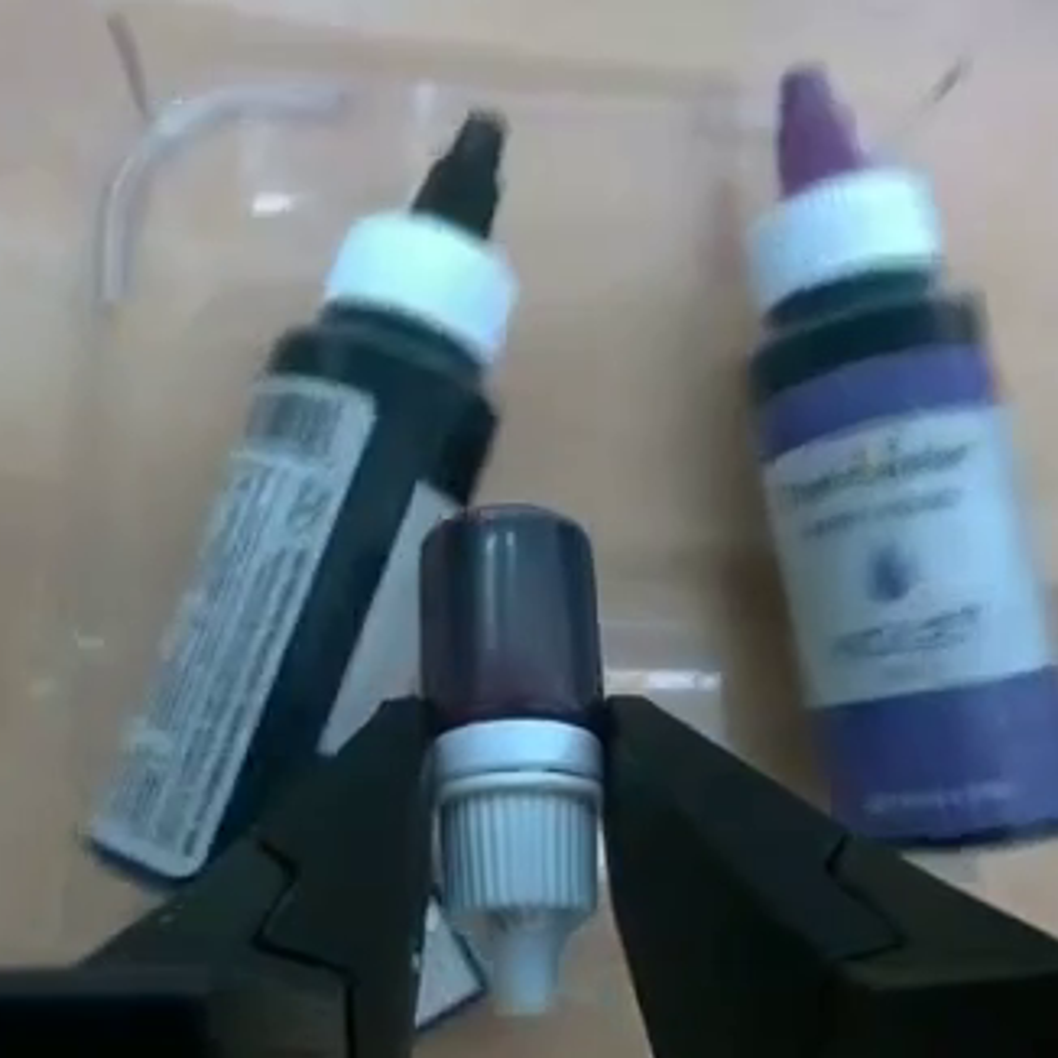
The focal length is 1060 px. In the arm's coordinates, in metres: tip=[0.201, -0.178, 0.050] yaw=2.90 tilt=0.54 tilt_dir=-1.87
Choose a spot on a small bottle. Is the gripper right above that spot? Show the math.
Small bottle: at (936, 692)
Spot straight below the gripper: (535, 758)
Gap right in the image: about 0.058 m
Gap up in the image: about 0.010 m
Image right, in the arm's axes = (cos(yaw), sin(yaw)) = (cos(2.90), sin(2.90)) = (-0.971, 0.239)
Image up, in the arm's axes = (-sin(yaw), cos(yaw)) = (-0.239, -0.971)
Move = gap right * image right + gap up * image up = 0.058 * (-0.971, 0.239) + 0.010 * (-0.239, -0.971) = (-0.059, 0.004) m
Target = tip + move = (0.201, -0.178) + (-0.059, 0.004) = (0.142, -0.174) m
Distance to move = sqrt((-0.059)^2 + 0.004^2) = 0.059 m
Lined up (within 0.02 m)? 0.059 >= 0.02, so no
